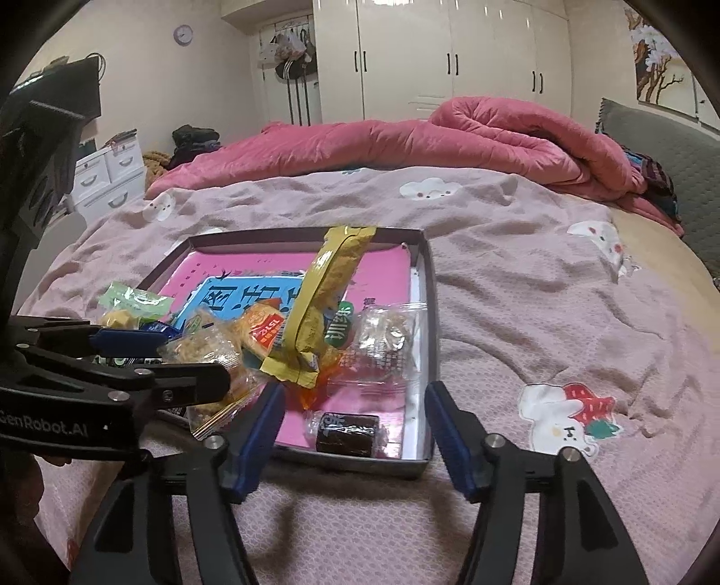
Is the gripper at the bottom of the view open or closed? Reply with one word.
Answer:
Open
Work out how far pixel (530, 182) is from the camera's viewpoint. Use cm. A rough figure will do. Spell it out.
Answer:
forty centimetres
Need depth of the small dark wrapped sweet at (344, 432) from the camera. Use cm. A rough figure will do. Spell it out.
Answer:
twelve centimetres
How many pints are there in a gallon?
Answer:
Eight pints
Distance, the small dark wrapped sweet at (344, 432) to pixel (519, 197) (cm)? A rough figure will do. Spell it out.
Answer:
forty-six centimetres
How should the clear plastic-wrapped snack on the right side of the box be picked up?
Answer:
Gently, to avoid crushing it
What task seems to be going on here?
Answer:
Grippers seem to be sorting or moving packaged snacks in a shallow box on a bed.
